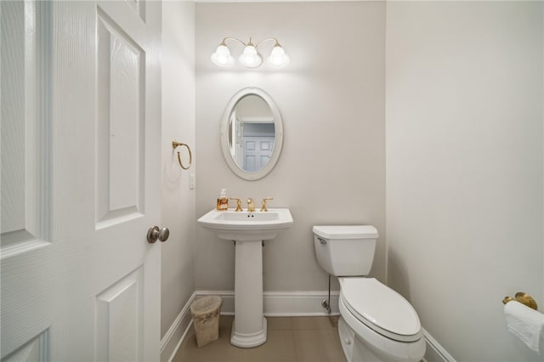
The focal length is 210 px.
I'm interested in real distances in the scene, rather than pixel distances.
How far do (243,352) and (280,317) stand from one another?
1.33ft

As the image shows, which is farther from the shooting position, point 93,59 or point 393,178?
point 393,178

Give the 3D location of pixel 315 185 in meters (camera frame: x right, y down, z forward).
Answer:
(0.35, 0.04, 1.67)

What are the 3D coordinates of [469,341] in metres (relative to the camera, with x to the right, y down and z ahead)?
(0.90, 0.73, 0.96)

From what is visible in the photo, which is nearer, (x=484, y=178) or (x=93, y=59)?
(x=93, y=59)

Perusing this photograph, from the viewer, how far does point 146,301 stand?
709 millimetres

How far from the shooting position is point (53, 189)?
41cm

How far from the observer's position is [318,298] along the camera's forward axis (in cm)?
164

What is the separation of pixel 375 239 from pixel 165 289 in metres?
1.35

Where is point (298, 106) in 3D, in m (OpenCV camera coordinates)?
(0.21, -0.59, 1.67)

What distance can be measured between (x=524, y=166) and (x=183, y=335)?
6.38 feet

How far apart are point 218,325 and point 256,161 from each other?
1197 mm

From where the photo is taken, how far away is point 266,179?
65.8 inches

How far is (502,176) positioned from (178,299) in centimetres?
180

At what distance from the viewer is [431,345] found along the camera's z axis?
1154 mm

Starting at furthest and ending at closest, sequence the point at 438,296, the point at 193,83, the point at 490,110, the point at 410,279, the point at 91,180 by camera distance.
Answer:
the point at 193,83
the point at 410,279
the point at 438,296
the point at 490,110
the point at 91,180

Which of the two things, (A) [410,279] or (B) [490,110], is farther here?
(A) [410,279]

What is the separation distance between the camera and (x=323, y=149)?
1664 millimetres

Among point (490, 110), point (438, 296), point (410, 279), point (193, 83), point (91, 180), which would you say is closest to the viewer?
point (91, 180)

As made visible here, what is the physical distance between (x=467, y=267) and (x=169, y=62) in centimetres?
190

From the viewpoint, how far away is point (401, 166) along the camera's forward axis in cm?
146

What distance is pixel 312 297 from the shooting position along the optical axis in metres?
1.64

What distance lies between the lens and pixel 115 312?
0.57 metres
